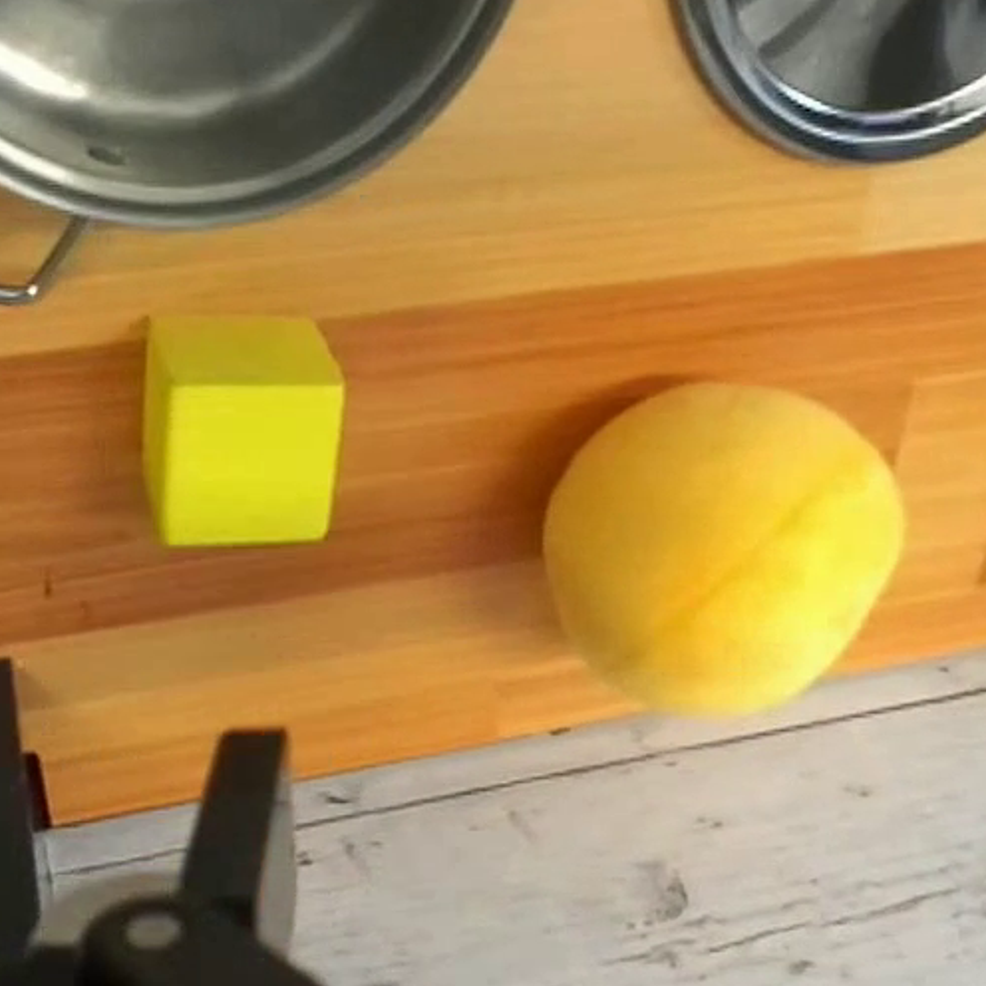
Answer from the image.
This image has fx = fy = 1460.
Operator: Find the depth of the round silver metal pot. I need it in mm. Answer in a sentence.
Robot: The camera's distance to the round silver metal pot comes out to 219 mm.
Operator: How wide is the round yellow-orange ball where the fingers would close on it? I need it in mm. Answer in a sentence.
Robot: The true width of the round yellow-orange ball is 60 mm.
